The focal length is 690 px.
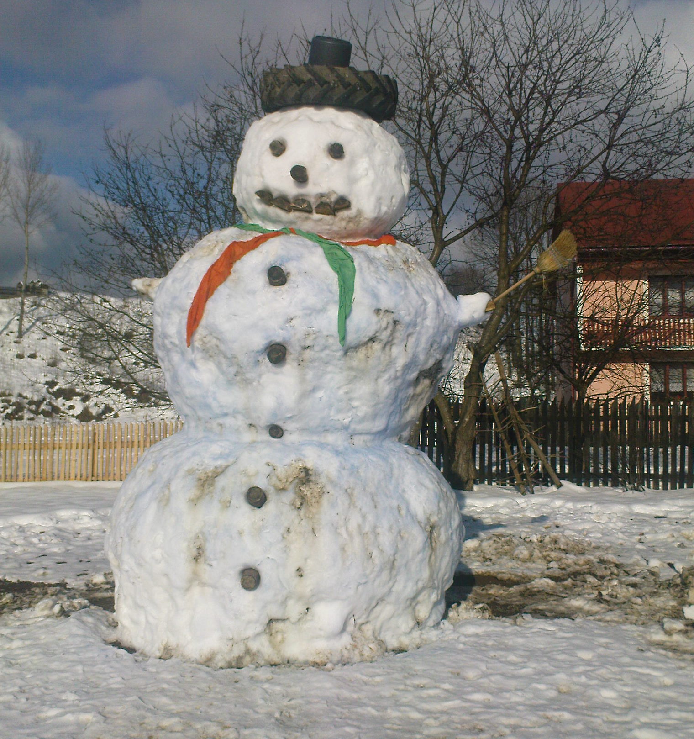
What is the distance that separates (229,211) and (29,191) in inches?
707

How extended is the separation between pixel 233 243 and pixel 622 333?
368 inches

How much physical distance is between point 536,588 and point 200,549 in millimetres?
2849

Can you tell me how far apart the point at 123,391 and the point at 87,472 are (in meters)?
2.40

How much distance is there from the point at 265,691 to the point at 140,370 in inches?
334

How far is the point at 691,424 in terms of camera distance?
11070 millimetres

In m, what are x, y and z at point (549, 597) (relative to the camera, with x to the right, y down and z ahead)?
(1.44, 1.62, 4.89)

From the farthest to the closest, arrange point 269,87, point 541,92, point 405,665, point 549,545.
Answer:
point 541,92
point 549,545
point 269,87
point 405,665

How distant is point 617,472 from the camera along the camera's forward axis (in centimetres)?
1101

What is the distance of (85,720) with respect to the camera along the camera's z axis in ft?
9.30

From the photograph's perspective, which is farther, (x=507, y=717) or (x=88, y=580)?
(x=88, y=580)

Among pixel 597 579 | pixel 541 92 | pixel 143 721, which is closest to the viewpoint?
pixel 143 721

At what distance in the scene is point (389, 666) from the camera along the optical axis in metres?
3.38

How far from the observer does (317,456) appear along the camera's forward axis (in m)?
3.56

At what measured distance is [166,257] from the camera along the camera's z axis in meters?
11.2

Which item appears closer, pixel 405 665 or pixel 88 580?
pixel 405 665

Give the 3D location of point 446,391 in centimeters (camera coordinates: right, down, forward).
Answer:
(209, 46, 1448)

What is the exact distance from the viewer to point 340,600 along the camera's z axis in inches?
134

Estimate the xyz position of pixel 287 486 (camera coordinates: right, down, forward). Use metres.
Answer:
(-0.30, 0.59, 3.44)

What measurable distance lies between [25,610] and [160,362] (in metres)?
2.00

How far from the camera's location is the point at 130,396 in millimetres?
10898

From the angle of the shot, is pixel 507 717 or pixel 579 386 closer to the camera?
pixel 507 717

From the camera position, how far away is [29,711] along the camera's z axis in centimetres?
294
